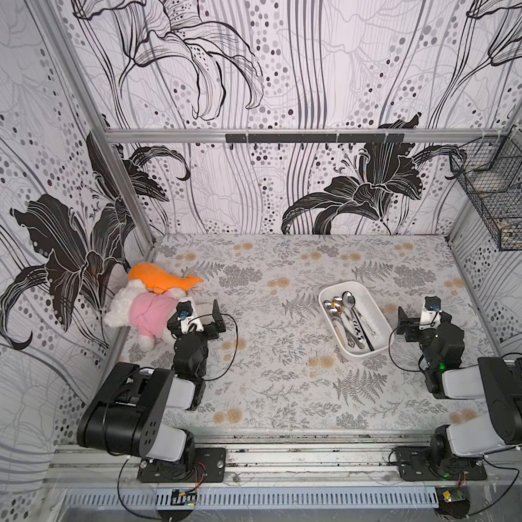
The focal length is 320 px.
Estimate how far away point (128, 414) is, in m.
0.457
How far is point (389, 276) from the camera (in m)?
1.119
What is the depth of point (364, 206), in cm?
117.0
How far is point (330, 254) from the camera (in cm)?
119.1
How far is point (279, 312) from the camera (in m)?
1.029
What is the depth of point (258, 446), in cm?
78.5
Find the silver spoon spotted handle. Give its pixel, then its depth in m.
(356, 329), 0.958 m
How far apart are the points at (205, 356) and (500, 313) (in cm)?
91.0
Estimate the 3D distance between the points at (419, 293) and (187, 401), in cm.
80.6
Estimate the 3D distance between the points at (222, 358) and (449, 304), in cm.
74.5
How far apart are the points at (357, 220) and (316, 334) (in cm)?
49.2
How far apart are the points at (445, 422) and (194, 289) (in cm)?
83.7
